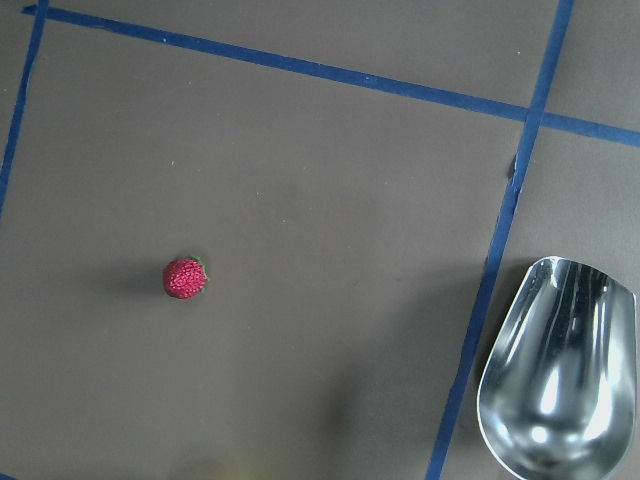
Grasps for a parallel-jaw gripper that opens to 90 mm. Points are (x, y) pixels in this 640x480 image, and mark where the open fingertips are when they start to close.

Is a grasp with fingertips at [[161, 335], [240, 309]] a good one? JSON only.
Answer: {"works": false, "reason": "misses"}

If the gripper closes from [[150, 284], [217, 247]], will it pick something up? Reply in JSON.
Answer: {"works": true}

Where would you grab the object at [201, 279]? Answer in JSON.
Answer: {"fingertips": [[180, 245], [197, 308]]}

